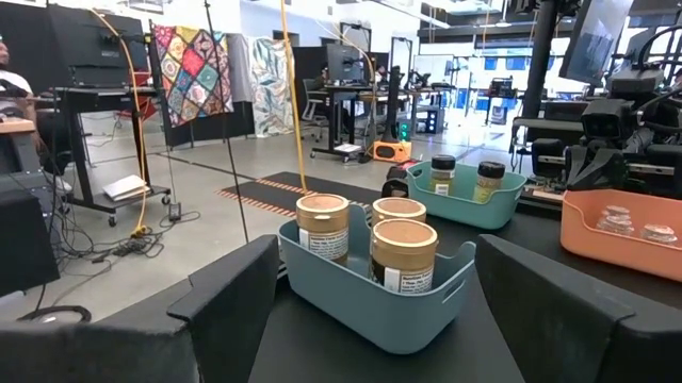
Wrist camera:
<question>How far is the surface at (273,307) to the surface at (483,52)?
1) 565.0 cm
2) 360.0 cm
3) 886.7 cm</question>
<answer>1</answer>
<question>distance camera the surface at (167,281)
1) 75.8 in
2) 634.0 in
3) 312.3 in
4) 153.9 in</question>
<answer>1</answer>
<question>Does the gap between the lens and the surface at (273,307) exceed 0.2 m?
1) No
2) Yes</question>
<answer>2</answer>
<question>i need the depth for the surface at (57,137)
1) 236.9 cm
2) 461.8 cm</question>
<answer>1</answer>
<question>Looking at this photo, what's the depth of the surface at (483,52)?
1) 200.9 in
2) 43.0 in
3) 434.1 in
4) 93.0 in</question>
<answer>1</answer>
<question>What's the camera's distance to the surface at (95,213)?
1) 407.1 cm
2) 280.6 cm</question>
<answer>2</answer>
